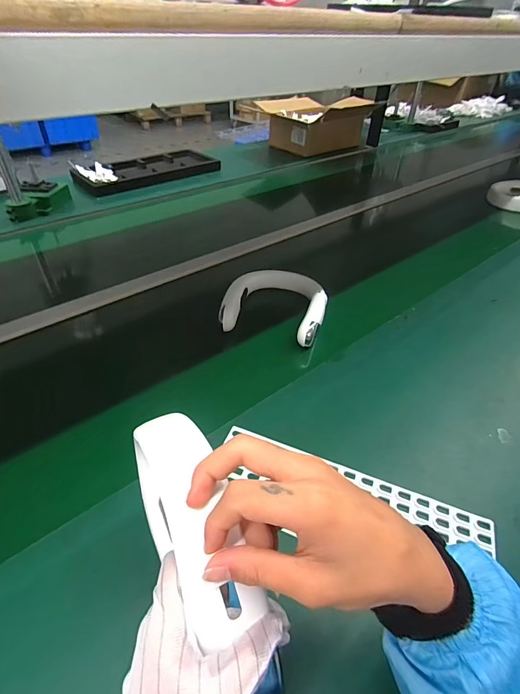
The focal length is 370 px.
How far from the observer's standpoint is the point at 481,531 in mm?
440

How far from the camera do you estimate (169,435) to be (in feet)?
0.936

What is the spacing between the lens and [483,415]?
57.2 cm

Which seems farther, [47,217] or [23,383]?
[23,383]

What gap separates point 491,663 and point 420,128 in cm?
242.7

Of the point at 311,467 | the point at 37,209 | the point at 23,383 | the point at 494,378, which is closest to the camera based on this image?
the point at 311,467

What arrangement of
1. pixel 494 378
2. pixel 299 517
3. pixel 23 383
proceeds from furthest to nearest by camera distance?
pixel 23 383 > pixel 494 378 > pixel 299 517

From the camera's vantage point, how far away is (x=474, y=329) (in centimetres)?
75.2

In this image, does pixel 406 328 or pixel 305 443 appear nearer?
pixel 305 443

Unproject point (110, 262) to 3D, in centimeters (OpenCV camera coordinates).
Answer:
(-55.2, -31.2, 137.6)

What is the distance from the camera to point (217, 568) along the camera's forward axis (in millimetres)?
203

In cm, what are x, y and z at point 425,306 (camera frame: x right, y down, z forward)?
(34.2, -8.3, 77.4)

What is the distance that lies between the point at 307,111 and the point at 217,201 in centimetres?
59.3

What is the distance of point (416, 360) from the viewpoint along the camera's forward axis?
653 millimetres

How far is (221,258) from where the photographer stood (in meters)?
0.904

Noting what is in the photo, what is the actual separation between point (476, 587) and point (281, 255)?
1.562 meters

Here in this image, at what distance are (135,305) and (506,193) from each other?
1395 mm

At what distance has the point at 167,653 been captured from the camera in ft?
0.650

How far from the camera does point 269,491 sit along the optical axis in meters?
0.195

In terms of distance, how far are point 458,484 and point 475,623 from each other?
0.297 meters

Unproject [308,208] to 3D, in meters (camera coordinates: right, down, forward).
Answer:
(0.219, -0.626, 1.689)

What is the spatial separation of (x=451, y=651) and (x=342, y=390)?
1.301 ft
